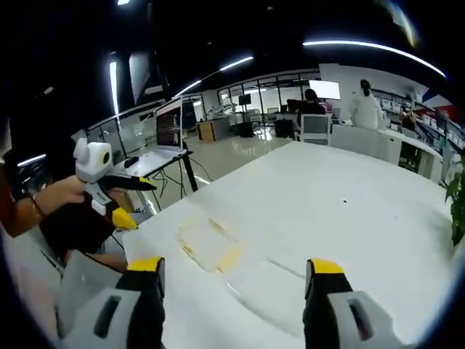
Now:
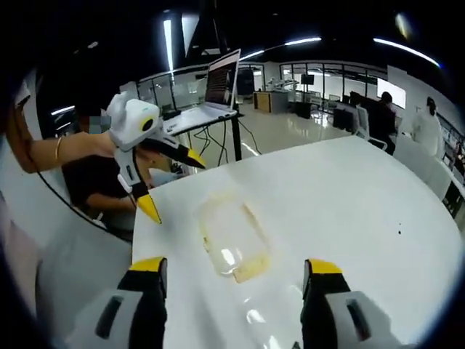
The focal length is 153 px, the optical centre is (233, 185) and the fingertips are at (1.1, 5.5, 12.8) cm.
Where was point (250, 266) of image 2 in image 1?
[228, 260]
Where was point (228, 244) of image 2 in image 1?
[207, 251]
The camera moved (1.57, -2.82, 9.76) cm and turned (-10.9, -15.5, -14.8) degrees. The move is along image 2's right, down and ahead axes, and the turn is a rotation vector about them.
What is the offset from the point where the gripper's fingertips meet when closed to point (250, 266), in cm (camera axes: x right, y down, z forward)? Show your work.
Same point in image 1: (228, 260)
Lens distortion: small
Without the rotation = (228, 260) rotated by (10.9, 15.5, 14.8) degrees = (254, 229)
Parallax in y = 229 - 266 = -37 px
Pixels from centre = 229 - 185 = 44 px
Depth = (focal length * move down - pixels from centre * move ahead) / parallax = (153 * (-2.82) - 44 * 9.76) / (-37) = (-431.46 - 429.44) / (-37) = -860.9 / (-37) = 23.3 cm
Right of the camera: about 2.8 cm
Down from the camera: about 13.6 cm
From the fingertips = (right, down, depth) - fingertips = (2.8, 13.6, 23.3) - (1.1, 5.5, 12.8) = (1.7, 8.1, 10.5) cm
If I closed now, would that point be between the fingertips? no
